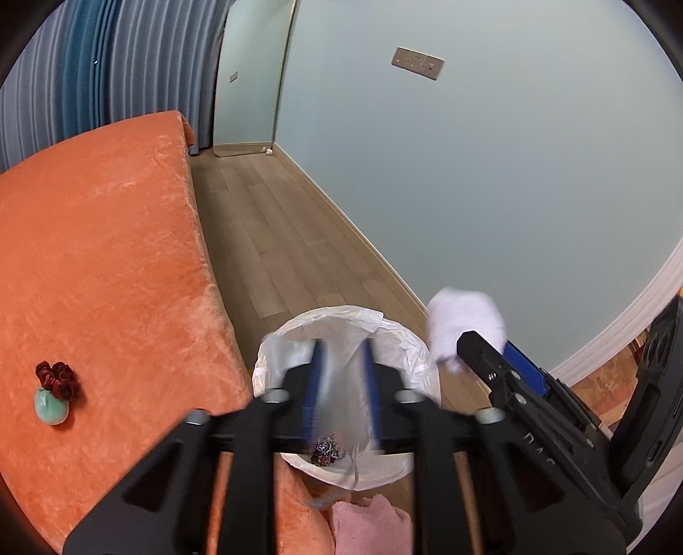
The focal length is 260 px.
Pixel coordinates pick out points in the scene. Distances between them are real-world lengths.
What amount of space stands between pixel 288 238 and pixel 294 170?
2.239 ft

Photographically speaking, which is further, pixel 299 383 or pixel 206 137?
pixel 206 137

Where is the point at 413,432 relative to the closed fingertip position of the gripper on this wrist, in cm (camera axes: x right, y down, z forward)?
(2.3, 1.6, -5.7)

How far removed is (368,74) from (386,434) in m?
1.317

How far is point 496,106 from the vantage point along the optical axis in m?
0.589

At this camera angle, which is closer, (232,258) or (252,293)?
(252,293)

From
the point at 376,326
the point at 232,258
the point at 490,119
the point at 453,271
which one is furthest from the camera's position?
the point at 232,258

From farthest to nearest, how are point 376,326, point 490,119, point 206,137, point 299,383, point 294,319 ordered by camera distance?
point 206,137, point 490,119, point 376,326, point 294,319, point 299,383

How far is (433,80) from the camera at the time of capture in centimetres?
72.4

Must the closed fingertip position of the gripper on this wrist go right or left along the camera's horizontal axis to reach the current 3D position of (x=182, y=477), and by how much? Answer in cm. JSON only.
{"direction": "left", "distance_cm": 4.1}

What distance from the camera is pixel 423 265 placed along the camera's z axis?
104.4cm

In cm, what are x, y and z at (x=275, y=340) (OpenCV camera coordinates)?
(-8.5, 8.0, 32.3)

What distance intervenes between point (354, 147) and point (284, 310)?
833 millimetres

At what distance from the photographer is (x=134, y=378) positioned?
0.249m

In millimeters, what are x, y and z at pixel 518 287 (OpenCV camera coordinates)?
(577, 32, 724)

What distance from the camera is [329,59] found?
1.098 m

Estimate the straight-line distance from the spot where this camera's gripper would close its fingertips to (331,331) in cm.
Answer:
28.1

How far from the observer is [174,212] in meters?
0.481

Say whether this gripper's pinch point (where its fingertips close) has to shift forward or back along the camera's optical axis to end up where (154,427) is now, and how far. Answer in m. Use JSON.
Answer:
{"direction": "forward", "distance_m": 0.091}

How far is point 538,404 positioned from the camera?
8.4cm

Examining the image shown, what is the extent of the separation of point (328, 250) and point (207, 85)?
1478 mm

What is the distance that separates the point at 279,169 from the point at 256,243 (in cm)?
80.7

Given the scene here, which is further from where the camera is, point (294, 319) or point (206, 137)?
point (206, 137)

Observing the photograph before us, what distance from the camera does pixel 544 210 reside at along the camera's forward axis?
0.586 meters

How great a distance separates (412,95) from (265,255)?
92.2cm

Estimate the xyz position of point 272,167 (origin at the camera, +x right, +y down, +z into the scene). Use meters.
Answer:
(-0.494, -0.782, 1.707)

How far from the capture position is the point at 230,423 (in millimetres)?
72
